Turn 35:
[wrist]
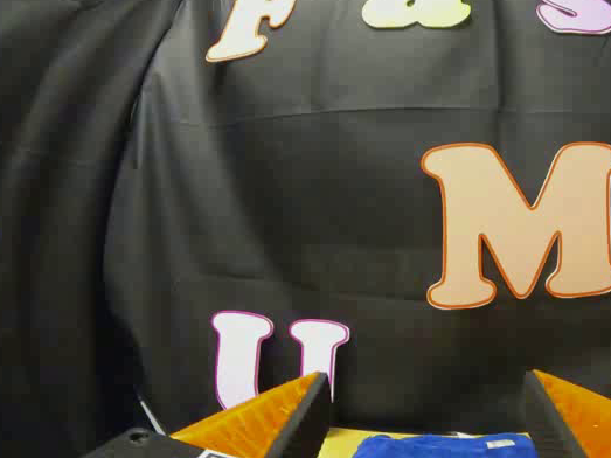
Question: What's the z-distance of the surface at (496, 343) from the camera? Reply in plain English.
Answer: 0.552 meters from the camera.

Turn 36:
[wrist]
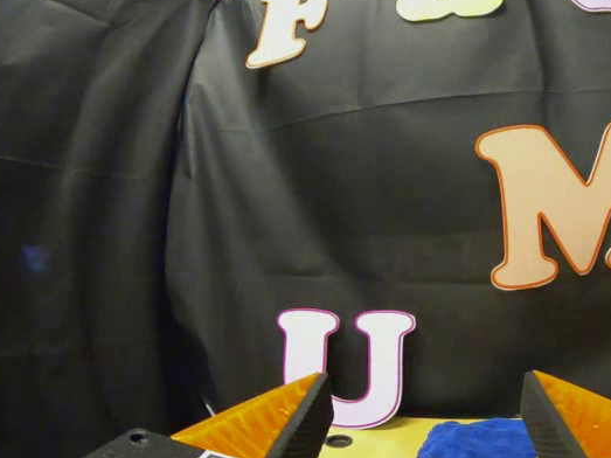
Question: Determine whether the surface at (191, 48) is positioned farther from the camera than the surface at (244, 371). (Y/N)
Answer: Y

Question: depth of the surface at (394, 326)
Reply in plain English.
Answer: Maybe 0.659 meters.

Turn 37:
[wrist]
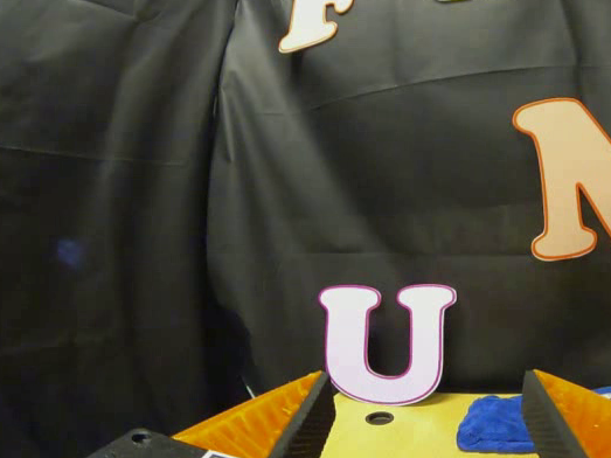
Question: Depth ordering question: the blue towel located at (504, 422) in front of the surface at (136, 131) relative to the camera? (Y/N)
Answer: Y

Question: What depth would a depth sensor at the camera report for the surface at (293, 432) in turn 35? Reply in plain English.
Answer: Depth: 0.106 meters.

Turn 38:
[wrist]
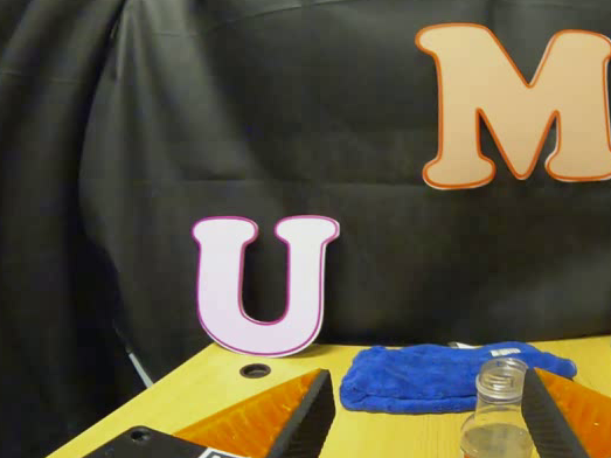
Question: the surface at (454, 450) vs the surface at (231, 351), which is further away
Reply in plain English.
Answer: The surface at (231, 351), by depth.

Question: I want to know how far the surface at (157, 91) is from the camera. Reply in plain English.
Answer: It's 0.729 meters away.

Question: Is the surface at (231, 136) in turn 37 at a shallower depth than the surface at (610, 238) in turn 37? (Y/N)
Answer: N

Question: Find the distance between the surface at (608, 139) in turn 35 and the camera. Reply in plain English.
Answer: Estimated at 0.475 meters.

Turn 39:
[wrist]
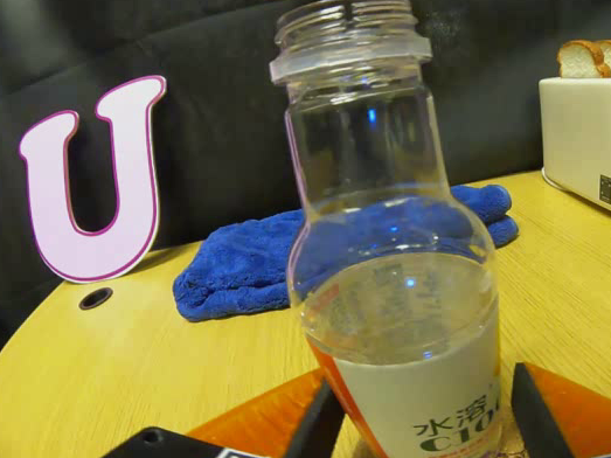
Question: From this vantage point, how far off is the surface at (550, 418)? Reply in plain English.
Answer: About 0.080 meters from the camera.

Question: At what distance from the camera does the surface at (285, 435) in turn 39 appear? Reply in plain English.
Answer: That's 0.097 meters.

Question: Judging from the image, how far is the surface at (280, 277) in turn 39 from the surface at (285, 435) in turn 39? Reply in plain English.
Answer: ~0.230 meters

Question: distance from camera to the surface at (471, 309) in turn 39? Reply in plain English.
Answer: The camera is 0.085 meters from the surface at (471, 309) in turn 39.

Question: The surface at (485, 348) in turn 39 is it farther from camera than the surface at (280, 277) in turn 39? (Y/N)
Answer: N

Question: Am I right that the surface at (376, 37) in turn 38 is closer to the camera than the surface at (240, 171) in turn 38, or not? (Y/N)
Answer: Y

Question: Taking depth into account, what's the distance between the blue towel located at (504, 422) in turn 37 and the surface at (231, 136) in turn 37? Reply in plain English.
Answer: I'd say 0.896 meters.

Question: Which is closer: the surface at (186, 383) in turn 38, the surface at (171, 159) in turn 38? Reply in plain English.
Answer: Closer: the surface at (186, 383) in turn 38

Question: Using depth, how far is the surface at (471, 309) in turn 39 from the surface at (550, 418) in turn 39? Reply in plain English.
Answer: Close to 0.051 meters.

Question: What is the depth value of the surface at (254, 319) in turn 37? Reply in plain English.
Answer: Depth: 0.899 meters.

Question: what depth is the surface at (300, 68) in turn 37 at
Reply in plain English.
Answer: That's 0.853 meters.

